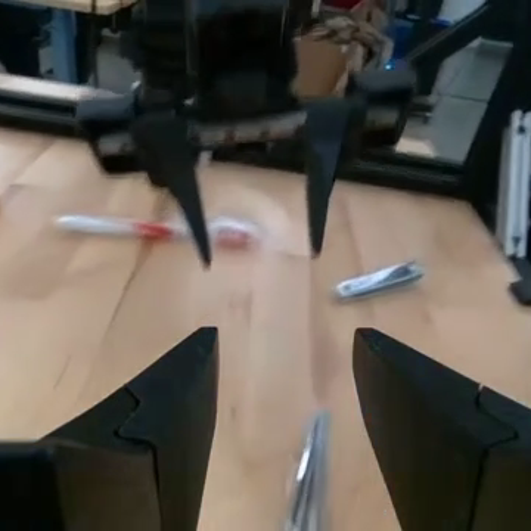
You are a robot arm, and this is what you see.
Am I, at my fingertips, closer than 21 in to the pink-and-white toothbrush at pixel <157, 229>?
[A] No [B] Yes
[B]
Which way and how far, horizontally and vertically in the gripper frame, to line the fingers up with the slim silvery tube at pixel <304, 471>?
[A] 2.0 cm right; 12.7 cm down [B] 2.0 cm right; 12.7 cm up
[A]
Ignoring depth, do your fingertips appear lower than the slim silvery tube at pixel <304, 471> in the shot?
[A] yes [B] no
[B]
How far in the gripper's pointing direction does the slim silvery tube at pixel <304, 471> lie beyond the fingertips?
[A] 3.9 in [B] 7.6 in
[A]
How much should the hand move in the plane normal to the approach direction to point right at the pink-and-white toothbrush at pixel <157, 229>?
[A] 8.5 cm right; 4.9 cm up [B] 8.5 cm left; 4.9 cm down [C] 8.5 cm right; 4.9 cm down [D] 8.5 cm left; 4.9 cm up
[B]
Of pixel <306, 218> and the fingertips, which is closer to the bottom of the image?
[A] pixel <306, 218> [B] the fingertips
[B]
